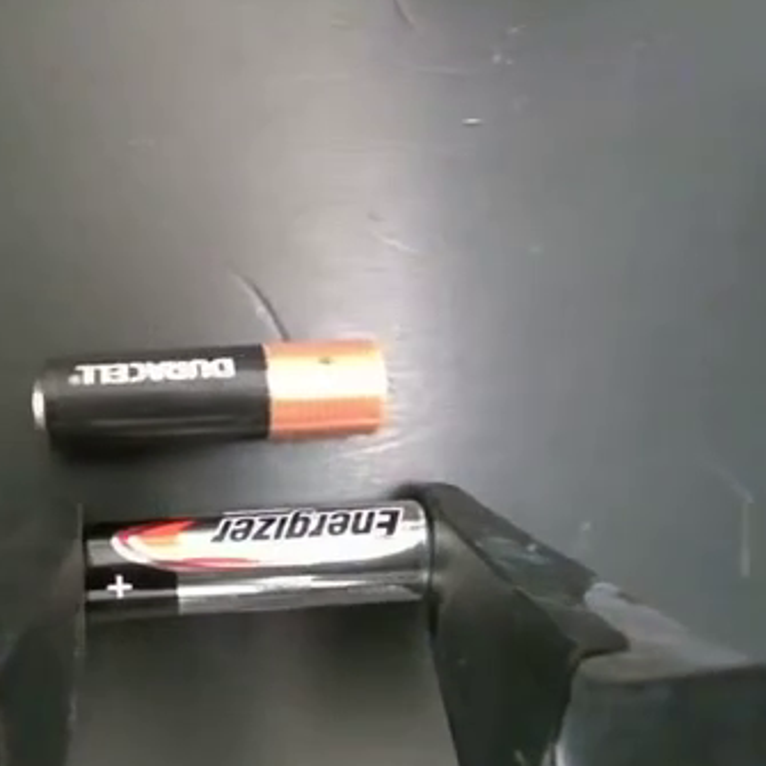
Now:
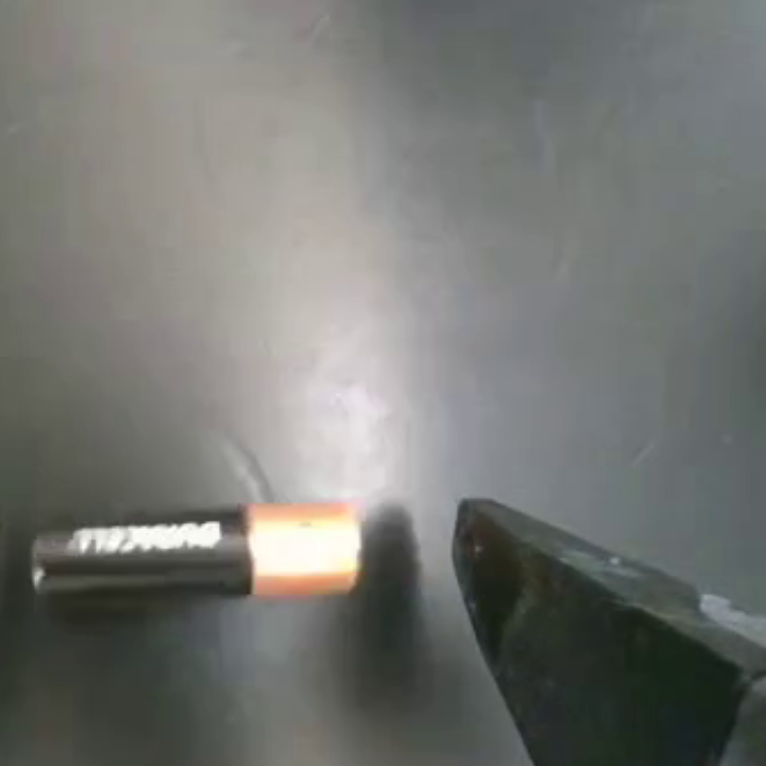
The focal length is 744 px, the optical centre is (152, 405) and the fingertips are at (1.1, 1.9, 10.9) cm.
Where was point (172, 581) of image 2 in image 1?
[183, 416]
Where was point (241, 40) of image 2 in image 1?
out of view
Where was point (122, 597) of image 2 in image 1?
[129, 431]
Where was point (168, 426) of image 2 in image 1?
[170, 266]
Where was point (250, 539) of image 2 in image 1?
[266, 374]
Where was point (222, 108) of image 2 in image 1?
out of view
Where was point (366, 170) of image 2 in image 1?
out of view
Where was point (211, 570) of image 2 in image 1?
[225, 404]
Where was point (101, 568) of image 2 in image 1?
[107, 401]
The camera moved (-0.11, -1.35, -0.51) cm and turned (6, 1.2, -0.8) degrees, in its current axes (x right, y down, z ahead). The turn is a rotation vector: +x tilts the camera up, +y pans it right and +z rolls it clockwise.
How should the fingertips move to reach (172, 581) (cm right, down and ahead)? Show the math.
In image 1: (183, 416)
Lens distortion: small
With the camera's turn undone = (183, 416) rotated by (-6, -1.2, 0.8) degrees = (167, 495)
Shift in y = 495 − 581 = -86 px
Pixels from centre = 495 − 405 = 90 px
Depth = (focal length × move down − pixels from centre × move ahead) ÷ shift = (744 × (-1.35) − 90 × (-0.51)) ÷ (-86) = (-1004.4 − (-45.9)) ÷ (-86) = -958.5 ÷ (-86) = 11.1 cm
Right of the camera = (x − centre x) × depth ÷ focal length = (172 − 152) × 11.1 ÷ 744 = 0.3 cm
Down from the camera = (y − centre y) × depth ÷ focal length = (581 − 405) × 11.1 ÷ 744 = 2.6 cm
Offset = (right, down, depth) − fingertips = (0.3, 2.6, 11.1) − (1.1, 1.9, 10.9) = (-0.8, 0.7, 0.2) cm
Would closing now pinch that exact spot? yes
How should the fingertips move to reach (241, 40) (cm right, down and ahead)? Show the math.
In image 1: out of view, so can't triangulate
Depth by eye ≈ 14.8 cm
Right of the camera = (x − centre x) × depth ÷ focal length = (241 − 152) × 14.8 ÷ 744 = 1.8 cm
Down from the camera = (y − centre y) × depth ÷ focal length = (40 − 405) × 14.8 ÷ 744 = -7.3 cm
Offset = (right, down, depth) − fingertips = (1.8, -7.3, 14.8) − (1.1, 1.9, 10.9) = (0.7, -9.2, 3.9) cm
Would closing now pinch that exact spot? no
